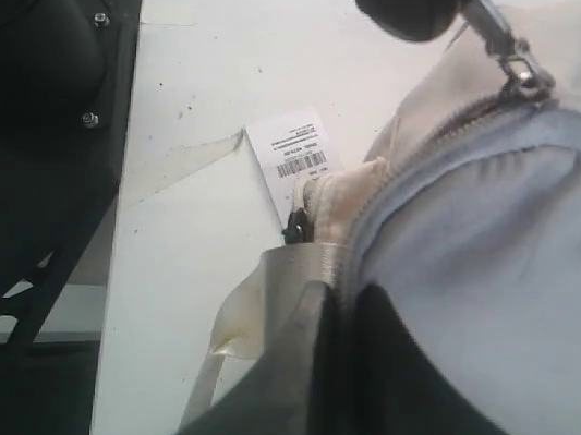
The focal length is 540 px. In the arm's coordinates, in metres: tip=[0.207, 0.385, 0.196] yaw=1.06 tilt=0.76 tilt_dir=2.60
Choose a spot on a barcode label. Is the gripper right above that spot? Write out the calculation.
Barcode label: pixel (290, 156)
Where the gripper would land: (324, 377)
Offset right in the picture ≈ -0.024 m
Offset up in the picture ≈ 0.127 m
Picture right, in the arm's axes = (cos(yaw), sin(yaw)) = (cos(1.06), sin(1.06)) = (0.489, 0.872)
Picture up, in the arm's axes = (-sin(yaw), cos(yaw)) = (-0.872, 0.489)
Move = offset right × picture right + offset up × picture up = -0.024 × (0.489, 0.872) + 0.127 × (-0.872, 0.489) = (-0.122, 0.041) m
New position = tip + move = (0.207, 0.385) + (-0.122, 0.041) = (0.085, 0.426) m
Distance to move = √((-0.122)² + 0.041²) = 0.129 m
Lined up (within 0.02 m)? 0.129 ≥ 0.02, so no
